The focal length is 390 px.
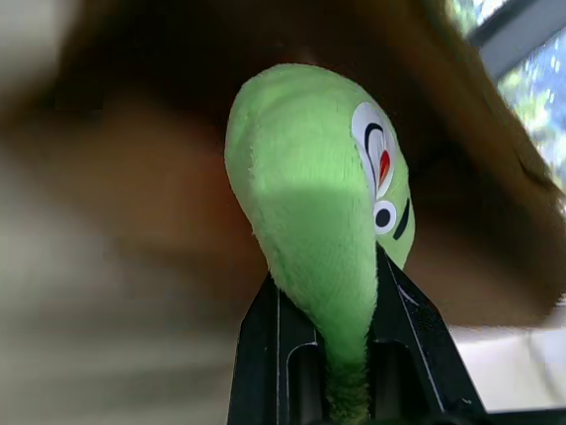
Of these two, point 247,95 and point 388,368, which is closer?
point 388,368

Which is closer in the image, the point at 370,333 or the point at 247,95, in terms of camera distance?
the point at 370,333

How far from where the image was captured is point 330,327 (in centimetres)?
6.5

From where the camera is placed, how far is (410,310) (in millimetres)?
67

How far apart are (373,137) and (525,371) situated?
327 millimetres

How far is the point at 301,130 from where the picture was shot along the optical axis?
2.72 inches

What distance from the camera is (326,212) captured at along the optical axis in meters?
0.06

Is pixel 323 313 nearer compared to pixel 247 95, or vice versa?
pixel 323 313

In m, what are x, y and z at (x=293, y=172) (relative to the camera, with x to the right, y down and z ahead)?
(0.002, -0.007, 0.064)

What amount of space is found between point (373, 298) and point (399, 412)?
0.02 meters

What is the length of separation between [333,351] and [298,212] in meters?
0.02

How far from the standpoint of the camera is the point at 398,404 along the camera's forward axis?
6.1cm

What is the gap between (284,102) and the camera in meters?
0.08

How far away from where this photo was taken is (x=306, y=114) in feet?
0.24

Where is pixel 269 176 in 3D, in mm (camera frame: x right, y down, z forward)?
(-2, -6, 66)

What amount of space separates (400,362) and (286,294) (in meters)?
0.02

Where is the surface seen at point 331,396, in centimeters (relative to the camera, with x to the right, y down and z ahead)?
(0.8, 3.2, 6.7)

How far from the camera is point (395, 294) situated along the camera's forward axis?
69 mm

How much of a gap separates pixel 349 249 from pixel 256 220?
0.055 feet

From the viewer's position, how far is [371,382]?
0.214 ft
